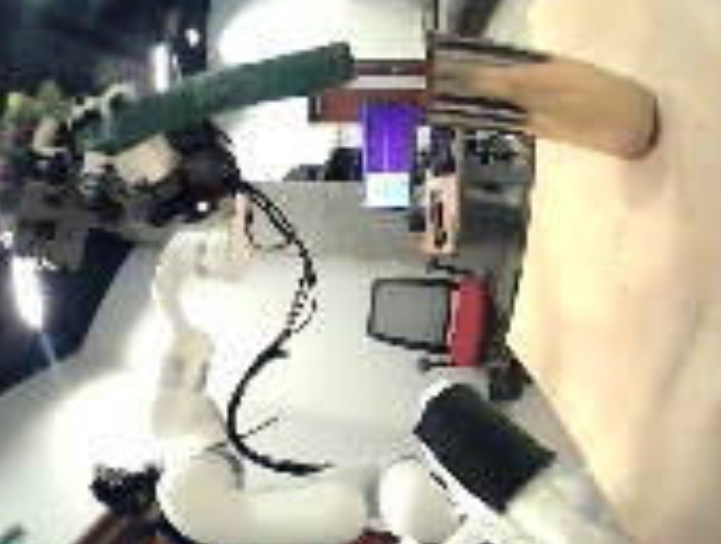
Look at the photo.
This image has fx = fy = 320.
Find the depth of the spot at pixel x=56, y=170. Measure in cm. 20.1 cm
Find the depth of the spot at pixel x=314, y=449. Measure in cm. 179.2 cm
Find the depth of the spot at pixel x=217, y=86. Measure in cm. 23.1 cm
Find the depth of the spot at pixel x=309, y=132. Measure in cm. 378.2 cm
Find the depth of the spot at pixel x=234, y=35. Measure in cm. 351.8 cm
